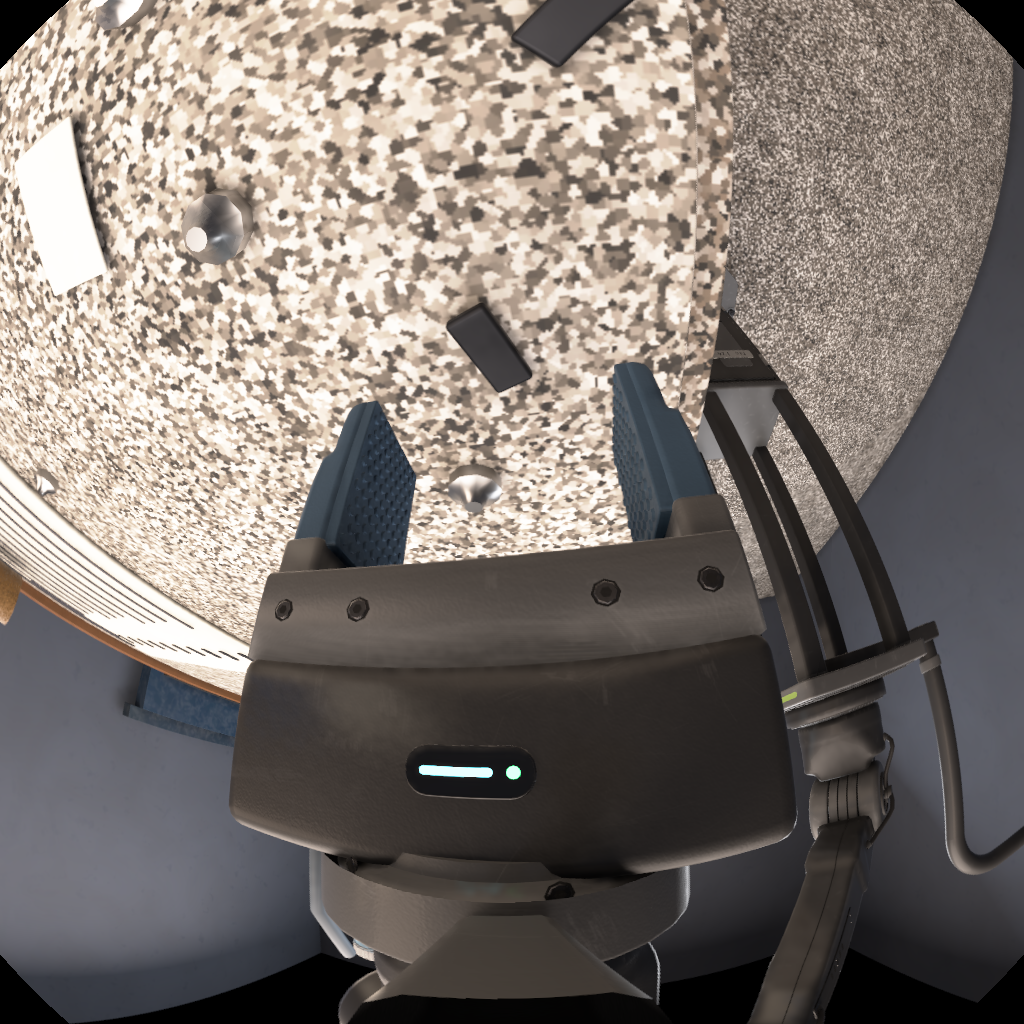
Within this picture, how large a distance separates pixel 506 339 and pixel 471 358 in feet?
0.05

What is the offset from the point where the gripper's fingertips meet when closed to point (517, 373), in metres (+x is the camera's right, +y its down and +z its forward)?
(0.005, -0.029, 0.033)

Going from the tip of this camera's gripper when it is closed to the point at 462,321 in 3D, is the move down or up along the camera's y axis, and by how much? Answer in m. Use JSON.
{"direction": "up", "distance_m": 0.043}

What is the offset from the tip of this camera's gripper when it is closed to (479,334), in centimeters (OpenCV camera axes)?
(-0.9, -4.0, 1.7)

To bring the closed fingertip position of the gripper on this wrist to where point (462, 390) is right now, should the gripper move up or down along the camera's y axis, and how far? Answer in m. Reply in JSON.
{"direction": "up", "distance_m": 0.026}

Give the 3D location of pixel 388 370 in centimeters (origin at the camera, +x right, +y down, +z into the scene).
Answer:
(-5.3, -6.1, 16.4)

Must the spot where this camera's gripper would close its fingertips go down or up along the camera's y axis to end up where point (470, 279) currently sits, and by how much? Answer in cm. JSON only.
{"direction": "up", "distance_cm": 5.7}

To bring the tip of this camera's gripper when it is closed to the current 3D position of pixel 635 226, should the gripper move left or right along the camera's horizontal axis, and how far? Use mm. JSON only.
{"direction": "right", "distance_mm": 46}

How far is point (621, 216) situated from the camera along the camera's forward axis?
0.363 ft

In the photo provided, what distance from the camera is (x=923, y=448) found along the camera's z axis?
1.05m

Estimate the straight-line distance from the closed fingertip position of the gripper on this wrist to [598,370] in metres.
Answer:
0.07

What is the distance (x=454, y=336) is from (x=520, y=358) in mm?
28

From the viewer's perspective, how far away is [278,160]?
8.4 centimetres

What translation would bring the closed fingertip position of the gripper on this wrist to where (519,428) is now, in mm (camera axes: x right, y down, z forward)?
(7, -13, 66)

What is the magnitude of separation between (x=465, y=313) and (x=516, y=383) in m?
0.04

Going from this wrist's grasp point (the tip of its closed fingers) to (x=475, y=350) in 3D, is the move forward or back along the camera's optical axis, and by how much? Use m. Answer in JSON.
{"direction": "forward", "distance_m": 0.023}

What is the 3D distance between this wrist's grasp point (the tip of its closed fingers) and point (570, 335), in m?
0.06

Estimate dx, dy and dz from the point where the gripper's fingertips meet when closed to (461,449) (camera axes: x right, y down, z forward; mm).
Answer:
(-23, -4, 77)

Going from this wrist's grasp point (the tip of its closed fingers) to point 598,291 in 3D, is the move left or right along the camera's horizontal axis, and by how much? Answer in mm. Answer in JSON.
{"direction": "right", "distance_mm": 36}

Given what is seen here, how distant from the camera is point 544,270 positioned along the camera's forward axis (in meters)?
0.13
